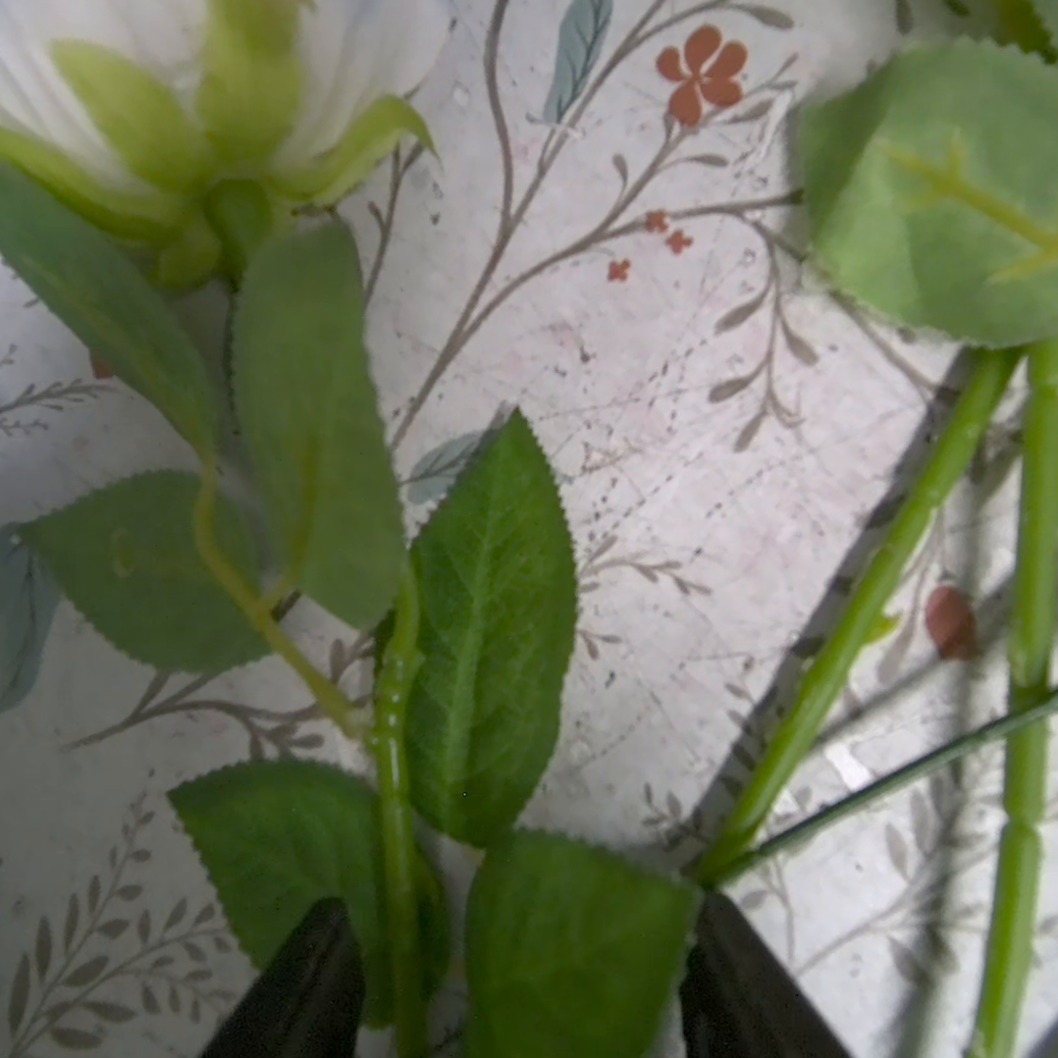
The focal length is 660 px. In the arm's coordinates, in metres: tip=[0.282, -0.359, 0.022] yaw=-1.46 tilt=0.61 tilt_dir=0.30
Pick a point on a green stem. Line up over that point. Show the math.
Green stem: pixel (399, 816)
Going straight down, the gripper lands at: (520, 899)
Offset right in the picture ≈ -0.019 m
Offset up in the picture ≈ 0.012 m
Picture right, in the arm's axes = (cos(yaw), sin(yaw)) = (cos(-1.46), sin(-1.46)) = (0.111, -0.994)
Picture up, in the arm's axes = (-sin(yaw), cos(yaw)) = (0.994, 0.111)
Move = offset right × picture right + offset up × picture up = -0.019 × (0.111, -0.994) + 0.012 × (0.994, 0.111) = (0.010, 0.020) m
Goal = tip + move = (0.282, -0.359) + (0.010, 0.020) = (0.292, -0.339) m
Length of the move = √(0.010² + 0.020²) = 0.022 m
Lined up already (within 0.02 m)? 0.022 ≥ 0.02, so no
